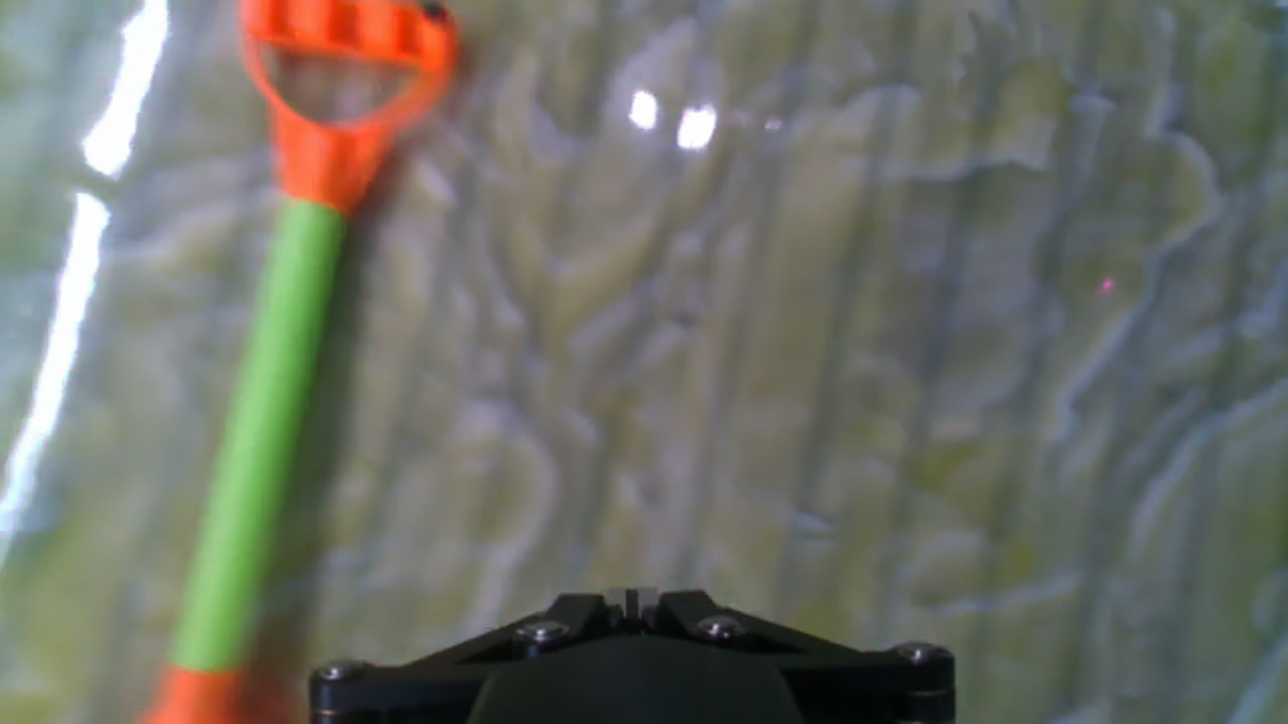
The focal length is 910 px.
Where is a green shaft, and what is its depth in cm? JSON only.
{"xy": [270, 399], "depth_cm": 32.7}
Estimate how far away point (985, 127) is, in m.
0.376
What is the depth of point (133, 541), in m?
0.341
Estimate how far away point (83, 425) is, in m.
0.343
